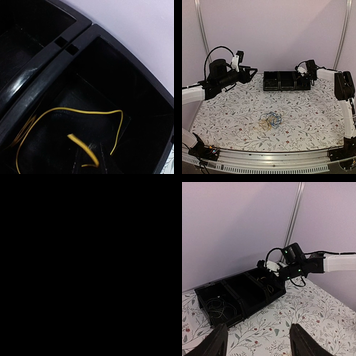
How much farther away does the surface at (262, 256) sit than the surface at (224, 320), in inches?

15.0 inches

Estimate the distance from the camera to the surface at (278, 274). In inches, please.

20.0 inches

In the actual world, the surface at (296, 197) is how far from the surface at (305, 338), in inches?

32.9 inches

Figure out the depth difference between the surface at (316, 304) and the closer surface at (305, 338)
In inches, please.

20.6 inches

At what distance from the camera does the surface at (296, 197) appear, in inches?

27.9 inches

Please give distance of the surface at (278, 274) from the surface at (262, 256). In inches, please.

12.0 inches

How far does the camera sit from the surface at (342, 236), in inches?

24.3 inches

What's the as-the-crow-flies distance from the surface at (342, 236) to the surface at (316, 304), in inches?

16.0 inches

